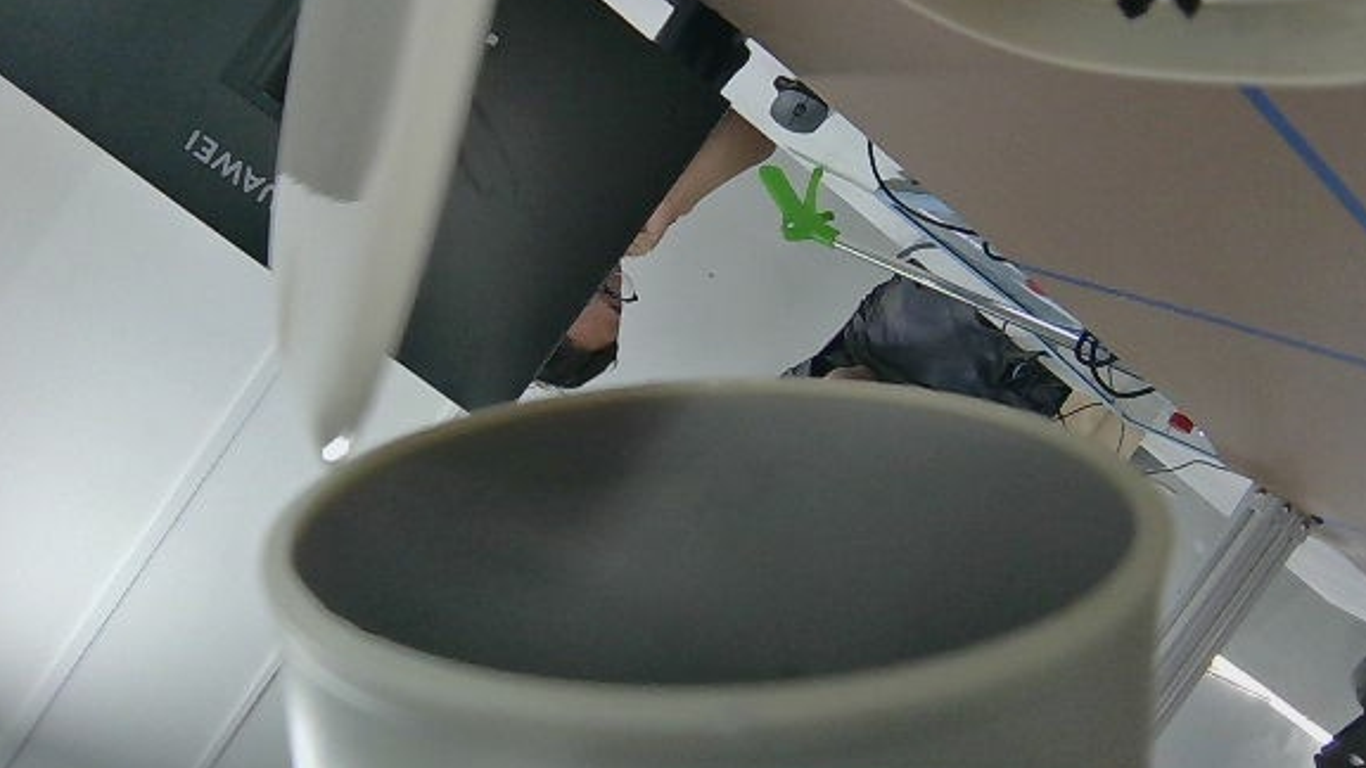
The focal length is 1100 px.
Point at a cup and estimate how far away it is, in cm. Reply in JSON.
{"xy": [769, 643], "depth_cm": 14.1}
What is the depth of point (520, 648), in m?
0.136
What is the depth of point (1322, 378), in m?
0.674
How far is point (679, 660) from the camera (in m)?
0.141
